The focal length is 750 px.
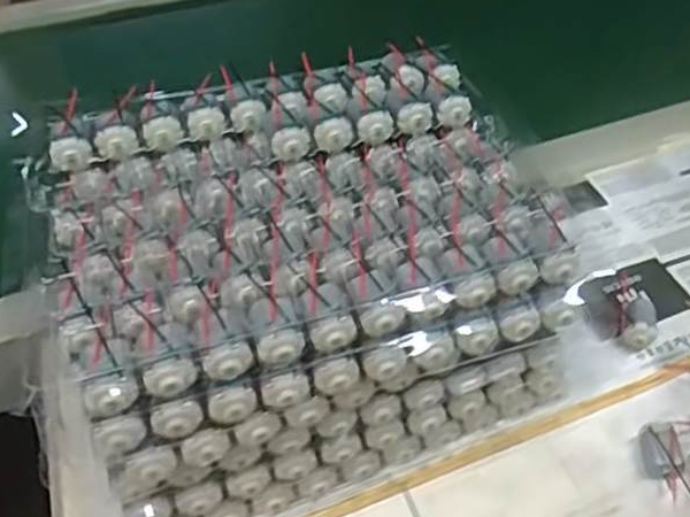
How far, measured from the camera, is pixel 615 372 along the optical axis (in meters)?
0.420

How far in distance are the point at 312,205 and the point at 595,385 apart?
0.192 metres

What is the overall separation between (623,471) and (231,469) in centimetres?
19.6

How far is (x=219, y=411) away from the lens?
12.84 inches

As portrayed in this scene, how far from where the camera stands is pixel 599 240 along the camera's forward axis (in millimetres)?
492

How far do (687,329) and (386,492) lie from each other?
20.7 centimetres

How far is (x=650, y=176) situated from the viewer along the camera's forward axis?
535 millimetres

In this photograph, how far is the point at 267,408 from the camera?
0.338 metres

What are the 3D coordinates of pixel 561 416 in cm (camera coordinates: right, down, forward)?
(11.7, 8.6, 39.6)

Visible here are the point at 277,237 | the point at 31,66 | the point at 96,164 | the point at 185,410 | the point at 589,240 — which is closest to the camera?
the point at 185,410

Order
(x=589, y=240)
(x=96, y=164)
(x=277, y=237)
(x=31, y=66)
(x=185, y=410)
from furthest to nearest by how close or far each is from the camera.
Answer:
(x=31, y=66) > (x=589, y=240) > (x=96, y=164) > (x=277, y=237) > (x=185, y=410)

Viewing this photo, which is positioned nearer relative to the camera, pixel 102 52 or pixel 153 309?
pixel 153 309

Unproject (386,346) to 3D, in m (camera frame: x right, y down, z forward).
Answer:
(0.019, 0.039, 0.332)

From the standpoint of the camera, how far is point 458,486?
0.376 metres

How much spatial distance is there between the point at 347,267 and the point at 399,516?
130mm

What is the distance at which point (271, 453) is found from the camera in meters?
0.361

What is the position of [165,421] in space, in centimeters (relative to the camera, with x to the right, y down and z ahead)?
(-7.1, 6.5, 32.0)

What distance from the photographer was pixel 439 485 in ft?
1.237

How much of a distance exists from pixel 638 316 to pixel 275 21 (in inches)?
24.19

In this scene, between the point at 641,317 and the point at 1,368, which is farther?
the point at 1,368

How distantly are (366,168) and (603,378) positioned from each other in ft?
0.595

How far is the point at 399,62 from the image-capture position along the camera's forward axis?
0.428 m

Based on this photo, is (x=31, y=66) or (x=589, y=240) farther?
(x=31, y=66)
